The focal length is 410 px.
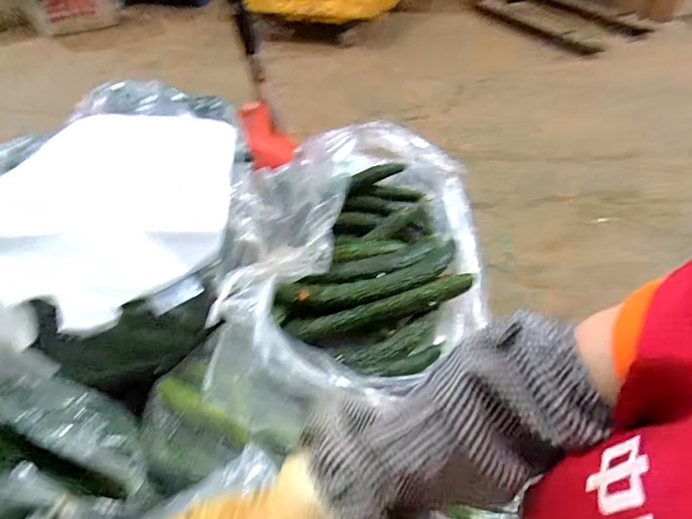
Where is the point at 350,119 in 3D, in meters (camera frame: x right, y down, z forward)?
(0.032, -0.915, 2.665)

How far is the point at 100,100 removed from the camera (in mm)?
717

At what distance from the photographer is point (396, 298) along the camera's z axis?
59.8 cm

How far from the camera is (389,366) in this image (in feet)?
1.771

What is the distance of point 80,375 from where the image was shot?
0.590 m

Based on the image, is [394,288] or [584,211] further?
[584,211]

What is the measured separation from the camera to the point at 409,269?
63.3cm

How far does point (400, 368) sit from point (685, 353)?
350 millimetres

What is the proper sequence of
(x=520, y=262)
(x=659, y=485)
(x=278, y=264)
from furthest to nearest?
(x=520, y=262)
(x=278, y=264)
(x=659, y=485)

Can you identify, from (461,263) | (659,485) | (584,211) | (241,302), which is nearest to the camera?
(659,485)

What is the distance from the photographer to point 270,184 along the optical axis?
692 millimetres

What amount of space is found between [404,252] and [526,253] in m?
1.261

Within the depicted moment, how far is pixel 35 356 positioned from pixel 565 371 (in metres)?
0.626

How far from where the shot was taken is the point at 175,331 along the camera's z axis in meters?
0.594

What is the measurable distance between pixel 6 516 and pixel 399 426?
18.81 inches

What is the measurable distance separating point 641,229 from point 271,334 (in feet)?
6.178

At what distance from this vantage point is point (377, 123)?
2.290 ft

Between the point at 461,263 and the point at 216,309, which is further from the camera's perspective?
the point at 461,263

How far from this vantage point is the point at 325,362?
1.561 ft

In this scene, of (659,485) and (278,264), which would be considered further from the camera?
(278,264)

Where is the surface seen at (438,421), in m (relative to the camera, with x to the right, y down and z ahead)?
(0.067, 0.117, 0.296)

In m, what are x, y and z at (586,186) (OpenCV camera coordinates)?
(1.154, -0.349, 1.961)

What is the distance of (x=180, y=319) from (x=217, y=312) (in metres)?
0.112
